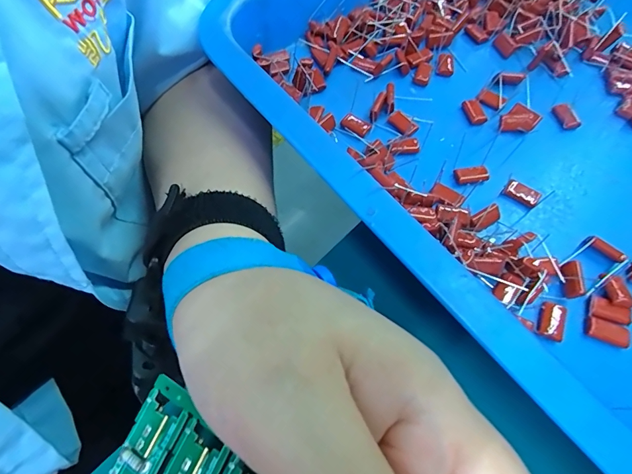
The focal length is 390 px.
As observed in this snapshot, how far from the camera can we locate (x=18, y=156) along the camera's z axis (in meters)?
0.12

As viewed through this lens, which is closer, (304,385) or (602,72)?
(304,385)

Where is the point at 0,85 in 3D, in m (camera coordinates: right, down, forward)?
(-0.102, -0.049, 0.116)

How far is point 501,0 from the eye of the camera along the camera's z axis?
270mm

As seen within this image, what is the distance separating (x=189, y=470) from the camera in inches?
4.38

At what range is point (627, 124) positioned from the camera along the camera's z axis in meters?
0.24

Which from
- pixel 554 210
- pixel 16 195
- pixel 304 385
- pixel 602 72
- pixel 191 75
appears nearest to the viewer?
pixel 304 385

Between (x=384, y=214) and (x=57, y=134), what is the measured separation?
131mm

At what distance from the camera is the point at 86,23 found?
0.459 feet

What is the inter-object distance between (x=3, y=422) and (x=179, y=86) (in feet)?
0.65

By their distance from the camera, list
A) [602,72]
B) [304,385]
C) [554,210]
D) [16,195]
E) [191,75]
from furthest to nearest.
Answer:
[602,72]
[191,75]
[554,210]
[16,195]
[304,385]

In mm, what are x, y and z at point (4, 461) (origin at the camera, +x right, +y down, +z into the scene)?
(-151, 109, 175)

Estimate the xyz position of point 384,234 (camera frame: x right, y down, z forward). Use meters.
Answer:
(0.026, -0.001, 0.156)

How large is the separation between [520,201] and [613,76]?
0.389 ft

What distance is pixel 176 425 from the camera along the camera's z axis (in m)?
0.12

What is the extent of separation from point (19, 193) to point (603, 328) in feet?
0.78

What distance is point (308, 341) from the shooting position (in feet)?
0.32

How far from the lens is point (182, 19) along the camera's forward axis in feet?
0.69

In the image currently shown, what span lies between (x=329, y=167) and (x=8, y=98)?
0.12 m

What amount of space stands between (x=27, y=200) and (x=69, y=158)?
27 millimetres

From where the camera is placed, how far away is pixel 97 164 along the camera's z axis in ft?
0.54

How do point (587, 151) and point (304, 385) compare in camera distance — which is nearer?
point (304, 385)

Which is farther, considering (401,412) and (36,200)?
(36,200)
